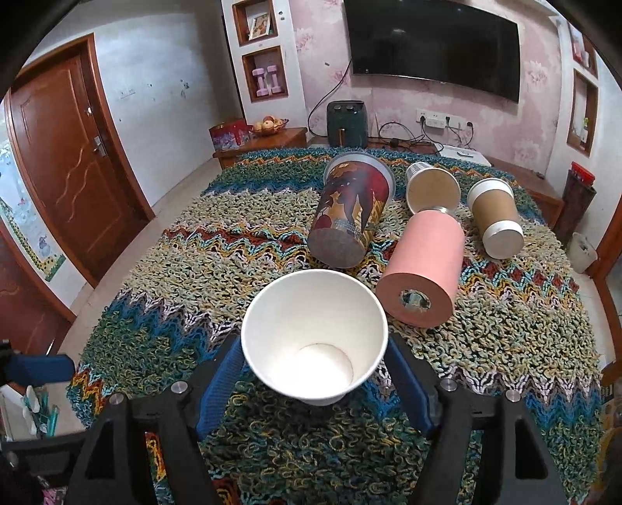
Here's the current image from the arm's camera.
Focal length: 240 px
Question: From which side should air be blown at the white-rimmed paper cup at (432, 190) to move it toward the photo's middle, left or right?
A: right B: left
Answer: A

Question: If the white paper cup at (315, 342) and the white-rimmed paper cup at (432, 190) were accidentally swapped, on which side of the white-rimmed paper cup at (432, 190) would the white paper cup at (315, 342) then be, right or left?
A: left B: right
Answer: B

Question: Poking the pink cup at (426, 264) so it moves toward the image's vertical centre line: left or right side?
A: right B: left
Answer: A

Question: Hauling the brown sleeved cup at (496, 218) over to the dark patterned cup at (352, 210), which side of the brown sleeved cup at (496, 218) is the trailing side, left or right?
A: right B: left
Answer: A

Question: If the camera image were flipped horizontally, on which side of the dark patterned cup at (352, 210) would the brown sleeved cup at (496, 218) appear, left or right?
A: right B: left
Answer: B

